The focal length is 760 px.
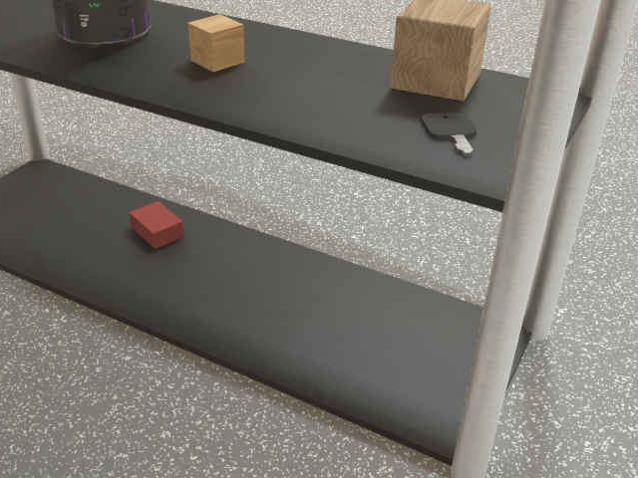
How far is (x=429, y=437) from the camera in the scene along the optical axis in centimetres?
49.1

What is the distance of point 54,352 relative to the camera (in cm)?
55.2

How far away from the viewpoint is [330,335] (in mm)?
567

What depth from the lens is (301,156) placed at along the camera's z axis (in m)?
0.80

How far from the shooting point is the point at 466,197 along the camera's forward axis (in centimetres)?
37.6

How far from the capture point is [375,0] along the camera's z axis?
1230 mm

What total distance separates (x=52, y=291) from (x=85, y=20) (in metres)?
0.23

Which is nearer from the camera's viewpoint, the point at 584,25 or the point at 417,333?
the point at 584,25

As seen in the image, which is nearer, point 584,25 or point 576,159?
point 584,25

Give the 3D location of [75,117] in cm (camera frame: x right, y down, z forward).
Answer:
(-28.2, -14.1, 86.6)

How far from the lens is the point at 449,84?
454 mm

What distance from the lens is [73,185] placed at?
0.73 meters

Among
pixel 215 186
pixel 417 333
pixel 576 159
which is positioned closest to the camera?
pixel 576 159

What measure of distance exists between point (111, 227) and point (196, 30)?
9.94 inches

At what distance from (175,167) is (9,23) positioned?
254mm

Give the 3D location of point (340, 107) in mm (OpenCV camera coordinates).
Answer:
(13, -78, 448)

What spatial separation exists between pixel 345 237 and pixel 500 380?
0.944 feet

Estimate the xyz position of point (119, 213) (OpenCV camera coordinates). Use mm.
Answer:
(-184, -23, 693)

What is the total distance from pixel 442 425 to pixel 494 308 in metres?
0.14

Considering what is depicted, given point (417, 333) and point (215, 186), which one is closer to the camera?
point (417, 333)

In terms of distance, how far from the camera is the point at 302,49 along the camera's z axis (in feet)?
1.71

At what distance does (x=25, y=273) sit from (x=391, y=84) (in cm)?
34.6

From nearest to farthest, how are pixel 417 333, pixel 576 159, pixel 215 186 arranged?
pixel 576 159 < pixel 417 333 < pixel 215 186
